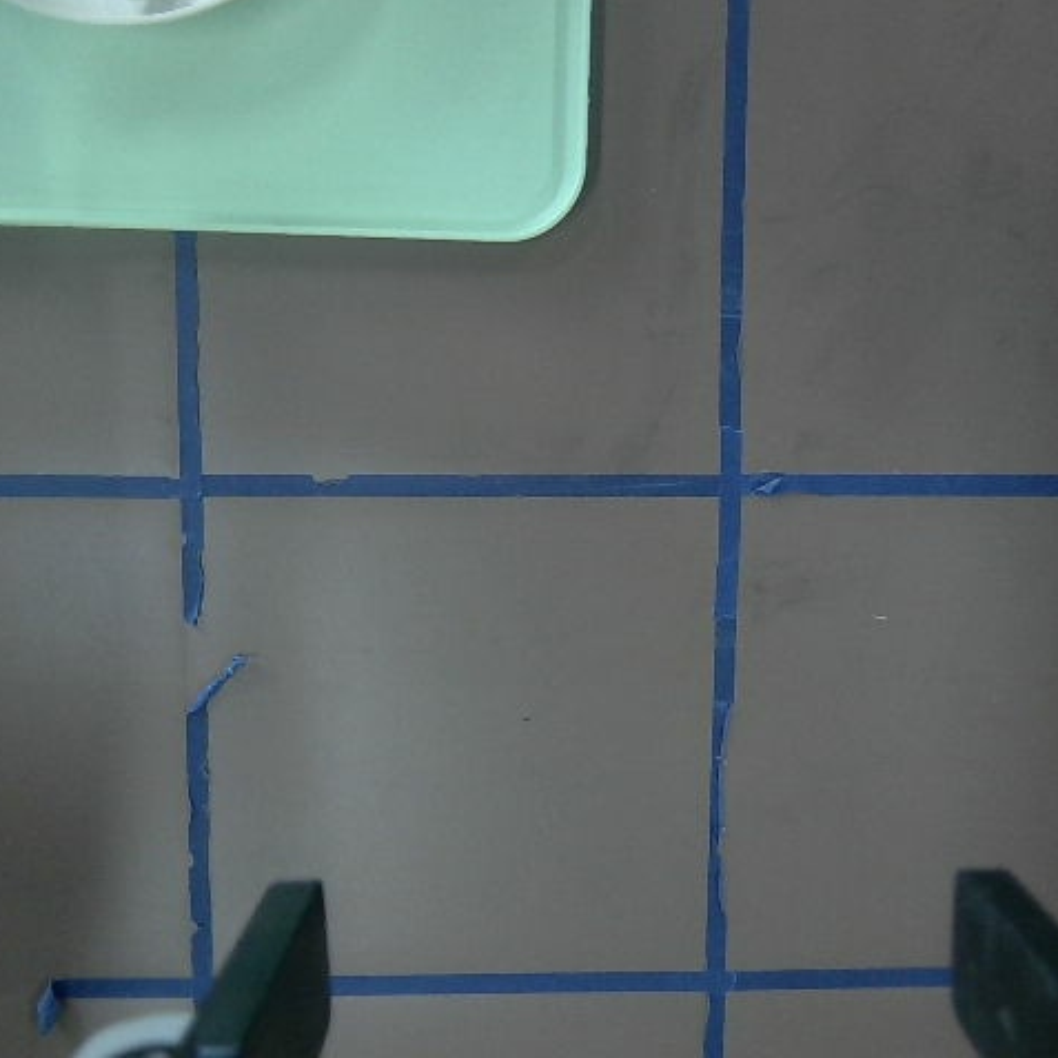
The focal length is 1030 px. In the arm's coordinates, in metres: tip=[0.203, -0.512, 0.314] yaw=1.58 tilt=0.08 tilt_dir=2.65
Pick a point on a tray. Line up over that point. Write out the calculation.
Tray: pixel (273, 114)
Going straight down, the gripper lands at: (561, 635)
Gap right in the image ≈ -0.121 m
Gap up in the image ≈ 0.232 m
Image right, in the arm's axes = (cos(yaw), sin(yaw)) = (cos(1.58), sin(1.58)) = (-0.009, 1.000)
Image up, in the arm's axes = (-sin(yaw), cos(yaw)) = (-1.000, -0.009)
Move = gap right × image right + gap up × image up = -0.121 × (-0.009, 1.000) + 0.232 × (-1.000, -0.009) = (-0.231, -0.123) m
Target = tip + move = (0.203, -0.512) + (-0.231, -0.123) = (-0.028, -0.635) m
Distance to move = √((-0.231)² + (-0.123)²) = 0.262 m
Lined up already (within 0.02 m)? 0.262 ≥ 0.02, so no
